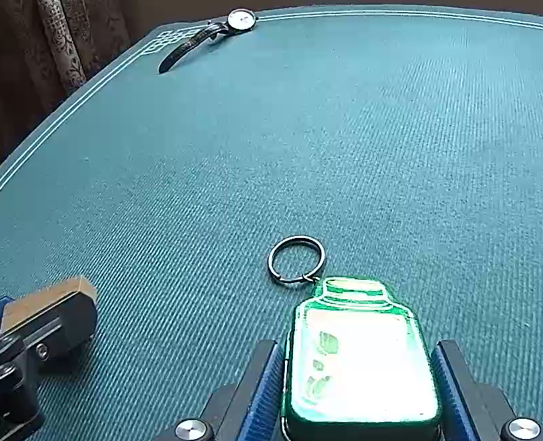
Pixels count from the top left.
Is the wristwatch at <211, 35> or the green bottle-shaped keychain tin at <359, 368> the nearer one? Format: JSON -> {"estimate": "green bottle-shaped keychain tin"}
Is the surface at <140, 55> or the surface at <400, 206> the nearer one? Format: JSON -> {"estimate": "surface at <400, 206>"}
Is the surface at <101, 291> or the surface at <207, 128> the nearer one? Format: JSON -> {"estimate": "surface at <101, 291>"}
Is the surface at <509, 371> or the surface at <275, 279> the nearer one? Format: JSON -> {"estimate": "surface at <509, 371>"}
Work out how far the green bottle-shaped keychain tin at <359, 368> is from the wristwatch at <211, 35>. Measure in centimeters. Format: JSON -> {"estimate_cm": 40}
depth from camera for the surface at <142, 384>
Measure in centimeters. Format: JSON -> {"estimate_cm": 15}
